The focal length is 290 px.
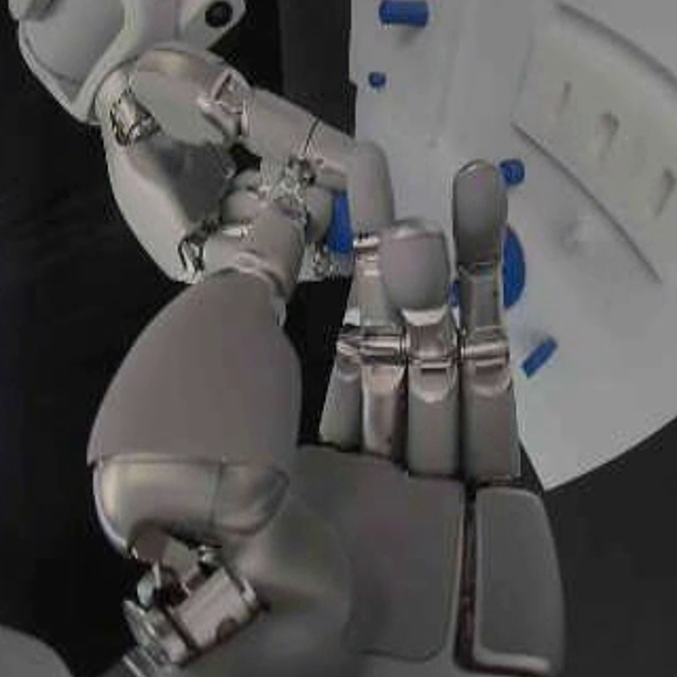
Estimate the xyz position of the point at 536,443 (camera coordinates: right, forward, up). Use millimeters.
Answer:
(172, 218, -77)

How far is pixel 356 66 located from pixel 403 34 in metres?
0.098

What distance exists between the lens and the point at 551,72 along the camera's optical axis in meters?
0.107

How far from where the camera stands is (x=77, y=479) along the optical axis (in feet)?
1.602

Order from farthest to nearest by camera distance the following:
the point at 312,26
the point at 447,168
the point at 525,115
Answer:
the point at 312,26, the point at 447,168, the point at 525,115

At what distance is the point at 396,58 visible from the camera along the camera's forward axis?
0.678 ft

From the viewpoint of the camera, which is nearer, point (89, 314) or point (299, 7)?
point (299, 7)

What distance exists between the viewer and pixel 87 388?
2.002ft

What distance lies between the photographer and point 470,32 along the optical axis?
0.463 ft

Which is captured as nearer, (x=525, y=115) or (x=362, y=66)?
(x=525, y=115)

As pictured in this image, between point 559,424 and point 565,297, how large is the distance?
0.084 meters

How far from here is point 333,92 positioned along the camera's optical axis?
0.377 metres

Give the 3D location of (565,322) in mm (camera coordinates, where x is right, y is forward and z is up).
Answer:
(153, 163, 3)

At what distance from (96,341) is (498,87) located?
1.011m

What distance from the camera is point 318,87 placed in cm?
42.7

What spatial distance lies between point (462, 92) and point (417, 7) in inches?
2.37

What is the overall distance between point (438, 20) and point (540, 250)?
0.149m

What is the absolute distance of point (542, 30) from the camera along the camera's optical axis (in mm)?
99

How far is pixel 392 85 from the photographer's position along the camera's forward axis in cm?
23.0

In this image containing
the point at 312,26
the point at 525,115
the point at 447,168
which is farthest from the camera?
the point at 312,26

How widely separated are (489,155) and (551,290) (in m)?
0.087

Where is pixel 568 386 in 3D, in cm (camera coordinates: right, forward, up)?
(16.5, 17.4, -3.3)
